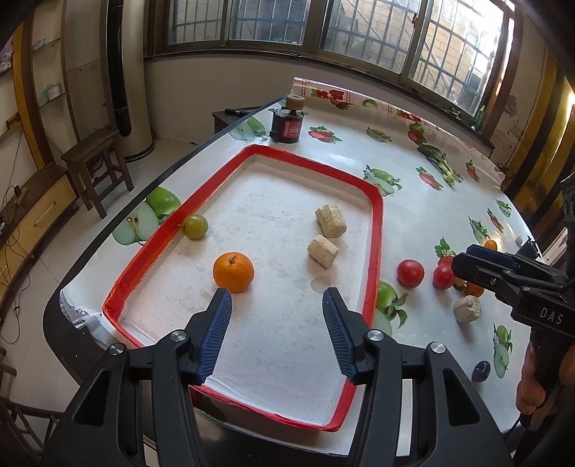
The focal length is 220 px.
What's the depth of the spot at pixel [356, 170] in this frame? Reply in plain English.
As far as I can tell, the spot at pixel [356, 170] is 37.0 centimetres from the camera.
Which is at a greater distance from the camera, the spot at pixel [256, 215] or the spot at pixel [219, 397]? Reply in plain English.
Comparing the spot at pixel [219, 397] and the spot at pixel [256, 215], the more distant object is the spot at pixel [256, 215].
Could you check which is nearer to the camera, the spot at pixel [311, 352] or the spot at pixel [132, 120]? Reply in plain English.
The spot at pixel [311, 352] and the spot at pixel [132, 120] differ in depth, and the closer of them is the spot at pixel [311, 352].
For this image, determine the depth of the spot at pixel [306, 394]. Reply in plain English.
The distance from the camera to the spot at pixel [306, 394] is 14.2 centimetres.
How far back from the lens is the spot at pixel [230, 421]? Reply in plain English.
From the viewpoint of this photo, the spot at pixel [230, 421] is 11.2 centimetres away.
